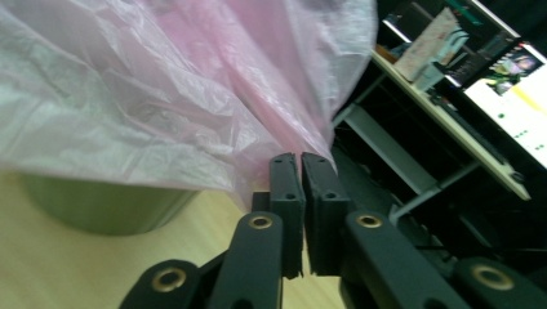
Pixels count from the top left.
(1) Work out how far the surface at (x=56, y=242) is from the camera's viewpoint.
Solution: About 22 cm from the camera.
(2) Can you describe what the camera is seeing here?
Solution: A dark two-fingered gripper points toward a thin, crinkled sheet of translucent material draped over a round container on a pale wooden surface. In the background at the right, a desk stands in a dim area with bright screens and some clutter on it.
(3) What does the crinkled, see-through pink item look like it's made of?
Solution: Thin plastic film
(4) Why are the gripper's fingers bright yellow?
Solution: They aren't yellow; the gripper's fingers are black or very dark grey.
(5) Are the camera and the bucket @ (x=110, y=206) more than 50 cm apart? Yes or no?
Solution: no
(6) Estimate the camera's range to the lit screen @ (x=510, y=90).
Solution: About 151 cm.
